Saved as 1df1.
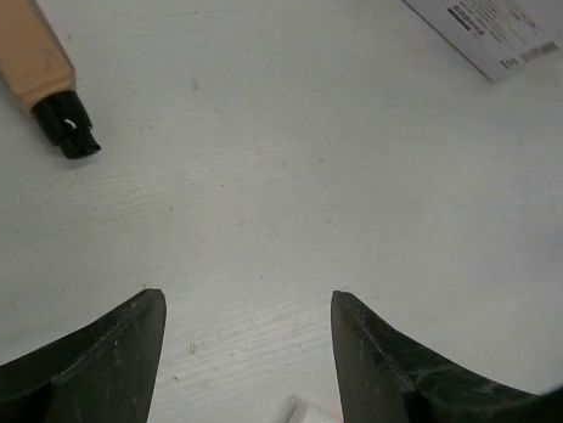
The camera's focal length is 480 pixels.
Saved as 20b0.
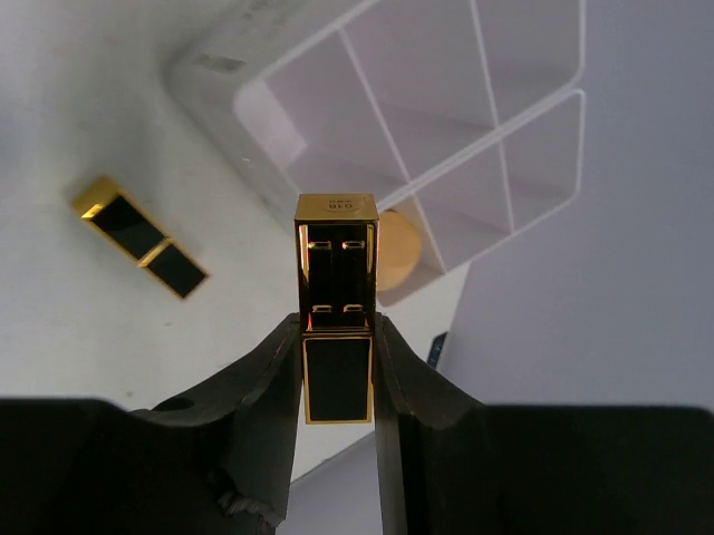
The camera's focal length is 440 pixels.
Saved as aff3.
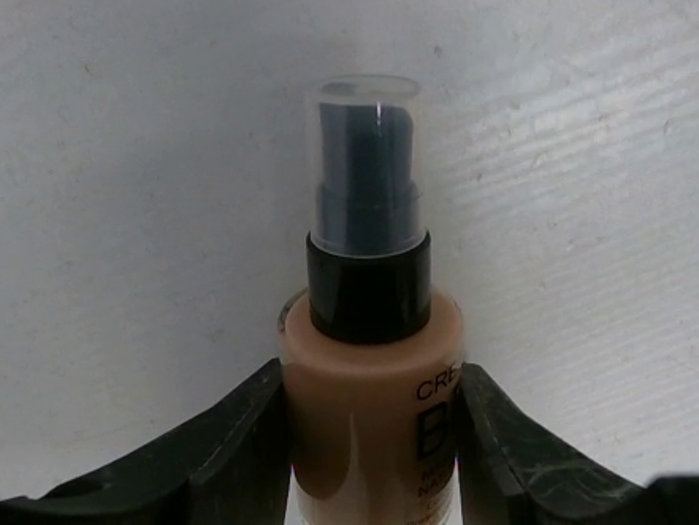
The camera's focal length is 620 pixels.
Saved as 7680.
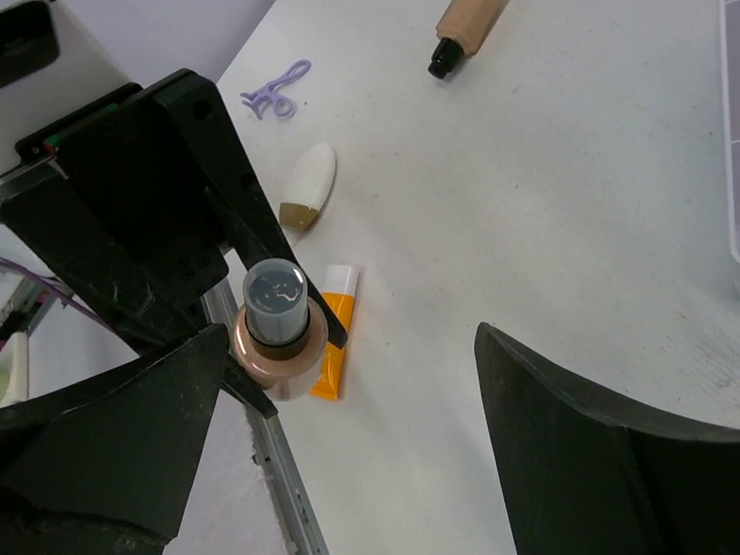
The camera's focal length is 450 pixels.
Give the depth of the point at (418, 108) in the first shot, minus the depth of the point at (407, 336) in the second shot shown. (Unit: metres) -0.190
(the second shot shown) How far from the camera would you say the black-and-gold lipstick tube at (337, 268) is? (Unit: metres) 0.128
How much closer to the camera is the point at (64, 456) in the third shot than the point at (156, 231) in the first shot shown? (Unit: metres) 0.103
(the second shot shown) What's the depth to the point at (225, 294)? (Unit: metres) 0.302
